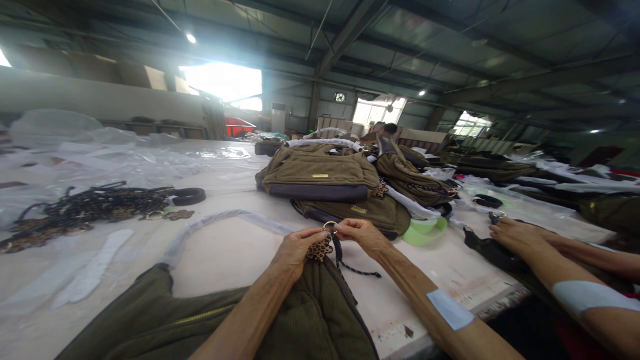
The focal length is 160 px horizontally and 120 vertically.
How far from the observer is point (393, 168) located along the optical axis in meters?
0.454

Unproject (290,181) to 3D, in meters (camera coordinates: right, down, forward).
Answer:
(-0.083, 0.009, 0.426)

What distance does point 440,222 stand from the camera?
19.67 inches

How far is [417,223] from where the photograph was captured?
1.484 ft

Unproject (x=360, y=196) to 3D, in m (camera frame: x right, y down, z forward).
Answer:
(0.101, 0.063, 0.403)

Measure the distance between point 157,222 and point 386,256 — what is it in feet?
1.766

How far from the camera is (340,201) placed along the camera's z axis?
1.363 ft

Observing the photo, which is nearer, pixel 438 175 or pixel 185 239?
pixel 185 239

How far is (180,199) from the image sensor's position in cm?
48.1

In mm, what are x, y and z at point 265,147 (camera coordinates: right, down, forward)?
(-395, -293, 1110)

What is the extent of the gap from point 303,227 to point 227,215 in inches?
8.55

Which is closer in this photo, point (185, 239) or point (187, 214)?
point (185, 239)

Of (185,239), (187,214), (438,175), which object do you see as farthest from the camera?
(438,175)

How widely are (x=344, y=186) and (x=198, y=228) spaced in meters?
0.389

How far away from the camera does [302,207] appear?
0.407 m

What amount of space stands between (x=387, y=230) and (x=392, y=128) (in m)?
2.163

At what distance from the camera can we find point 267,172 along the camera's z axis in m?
0.484

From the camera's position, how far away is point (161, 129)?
1.956 meters

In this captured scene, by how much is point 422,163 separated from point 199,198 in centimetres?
142.9

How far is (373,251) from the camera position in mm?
287

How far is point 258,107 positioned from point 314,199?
320.36 inches

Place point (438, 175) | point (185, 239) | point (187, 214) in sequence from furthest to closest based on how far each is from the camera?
point (438, 175) > point (187, 214) > point (185, 239)
